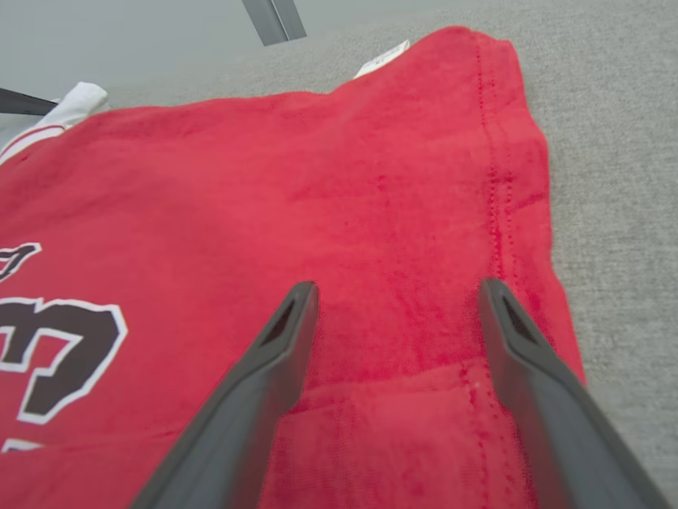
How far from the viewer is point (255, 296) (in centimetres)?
13.2

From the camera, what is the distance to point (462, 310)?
0.346ft

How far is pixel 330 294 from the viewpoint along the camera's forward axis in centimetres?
12.3

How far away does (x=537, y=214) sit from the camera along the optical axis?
0.12 meters

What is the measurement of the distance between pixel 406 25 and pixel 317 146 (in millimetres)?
142

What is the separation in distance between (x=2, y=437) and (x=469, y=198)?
0.17 metres

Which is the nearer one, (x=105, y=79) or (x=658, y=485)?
(x=658, y=485)

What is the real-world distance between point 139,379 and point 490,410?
4.08 inches

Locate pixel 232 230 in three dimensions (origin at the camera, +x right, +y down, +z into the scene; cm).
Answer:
(-3.9, -0.9, 15.4)

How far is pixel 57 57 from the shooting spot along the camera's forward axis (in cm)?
73.6

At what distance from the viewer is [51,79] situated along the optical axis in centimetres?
77.3

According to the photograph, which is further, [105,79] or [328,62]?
[105,79]

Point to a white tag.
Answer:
(383, 57)

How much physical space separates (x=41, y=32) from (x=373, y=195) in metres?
0.83

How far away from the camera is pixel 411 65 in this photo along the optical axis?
0.17 m

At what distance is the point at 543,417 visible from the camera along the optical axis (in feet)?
0.21

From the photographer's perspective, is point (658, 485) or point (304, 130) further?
point (304, 130)

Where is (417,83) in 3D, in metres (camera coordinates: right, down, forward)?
(0.033, -0.070, 0.164)
